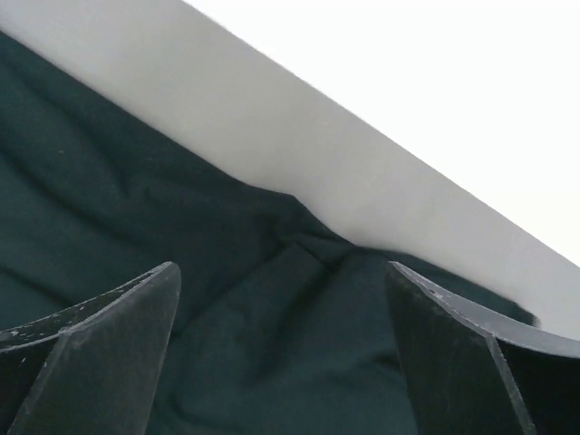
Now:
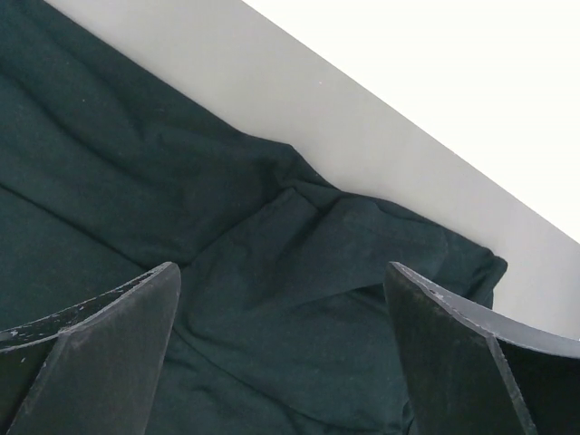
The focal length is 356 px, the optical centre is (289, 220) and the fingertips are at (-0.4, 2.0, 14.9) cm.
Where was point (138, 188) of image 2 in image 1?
[121, 250]
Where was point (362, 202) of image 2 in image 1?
[378, 257]
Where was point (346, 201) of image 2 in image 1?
[359, 256]
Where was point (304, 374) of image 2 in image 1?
out of view
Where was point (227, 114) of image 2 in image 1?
[222, 162]
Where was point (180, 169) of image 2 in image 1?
[169, 225]
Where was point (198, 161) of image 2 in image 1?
[190, 216]
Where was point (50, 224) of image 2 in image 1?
[18, 292]
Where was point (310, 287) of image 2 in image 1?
[318, 357]
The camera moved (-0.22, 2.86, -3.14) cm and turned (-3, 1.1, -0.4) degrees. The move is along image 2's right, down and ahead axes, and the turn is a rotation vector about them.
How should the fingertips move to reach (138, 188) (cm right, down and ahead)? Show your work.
Same point in image 1: (121, 250)
Lens distortion: small
Corrected for the turn = (121, 250) rotated by (3, -1.1, 0.4) degrees = (113, 230)
Parallax in y = 230 - 188 = 42 px
Pixels from centre = 230 - 220 = 10 px
Depth = (focal length × move down - pixels from centre × move ahead) / parallax = (356 × 2.86 - 10 × (-3.14)) / 42 = (1018.16 - (-31.4)) / 42 = 1049.56 / 42 = 25.0 cm
Right of the camera = (x - centre x) × depth / focal length = (138 - 289) × 25.0 / 356 = -10.6 cm
Down from the camera = (y - centre y) × depth / focal length = (188 - 220) × 25.0 / 356 = -2.2 cm
From the fingertips = (right, down, depth) - fingertips = (-10.6, -2.2, 25.0) - (-0.4, 2.0, 14.9) = (-10.2, -4.2, 10.1) cm
Would closing now pinch that exact spot? no
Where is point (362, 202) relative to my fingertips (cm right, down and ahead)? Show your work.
Same point in image 1: (378, 257)
Lens distortion: small
Corrected for the turn = (378, 257) rotated by (3, -1.1, 0.4) degrees = (370, 239)
Parallax in y = 239 - 202 = 37 px
Pixels from centre = 239 - 220 = 19 px
Depth = (focal length × move down - pixels from centre × move ahead) / parallax = (356 × 2.86 - 19 × (-3.14)) / 37 = (1018.16 - (-59.66)) / 37 = 1077.82 / 37 = 29.1 cm
Right of the camera = (x - centre x) × depth / focal length = (362 - 289) × 29.1 / 356 = 6.0 cm
Down from the camera = (y - centre y) × depth / focal length = (202 - 220) × 29.1 / 356 = -1.5 cm
From the fingertips = (right, down, depth) - fingertips = (6.0, -1.5, 29.1) - (-0.4, 2.0, 14.9) = (6.4, -3.5, 14.2) cm
Would closing now pinch that exact spot? no
